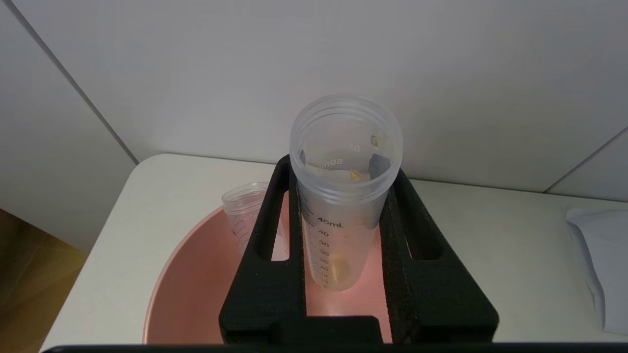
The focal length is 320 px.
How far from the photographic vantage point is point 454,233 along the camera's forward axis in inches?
10.56

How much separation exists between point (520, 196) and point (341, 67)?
21.3cm

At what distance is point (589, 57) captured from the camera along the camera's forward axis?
0.175m

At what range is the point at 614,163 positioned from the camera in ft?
0.813

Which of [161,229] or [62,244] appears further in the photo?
[62,244]

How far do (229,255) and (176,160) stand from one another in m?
0.136

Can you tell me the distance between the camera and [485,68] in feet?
0.619

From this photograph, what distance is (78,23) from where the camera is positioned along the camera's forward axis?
0.634 ft

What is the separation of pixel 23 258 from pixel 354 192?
1373 mm

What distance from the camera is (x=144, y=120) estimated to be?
10.56 inches

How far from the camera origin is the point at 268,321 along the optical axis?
65 mm

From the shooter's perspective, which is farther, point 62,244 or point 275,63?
point 62,244

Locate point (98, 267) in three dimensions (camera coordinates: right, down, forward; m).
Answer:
(-0.169, 0.075, 0.250)

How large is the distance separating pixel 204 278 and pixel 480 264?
0.212 m

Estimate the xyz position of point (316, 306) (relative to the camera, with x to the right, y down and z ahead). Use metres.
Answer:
(0.004, 0.097, 0.231)

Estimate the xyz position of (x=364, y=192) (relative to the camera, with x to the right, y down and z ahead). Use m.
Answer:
(0.017, 0.006, 0.097)

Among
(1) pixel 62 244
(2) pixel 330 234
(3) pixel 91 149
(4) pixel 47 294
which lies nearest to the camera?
(2) pixel 330 234

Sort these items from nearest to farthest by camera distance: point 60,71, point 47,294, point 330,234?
point 330,234
point 60,71
point 47,294

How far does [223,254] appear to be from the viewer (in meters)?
0.211

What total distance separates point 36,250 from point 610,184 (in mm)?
1433

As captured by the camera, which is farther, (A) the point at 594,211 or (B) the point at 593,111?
(A) the point at 594,211

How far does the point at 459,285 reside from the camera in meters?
0.070

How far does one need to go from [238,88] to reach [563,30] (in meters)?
0.194
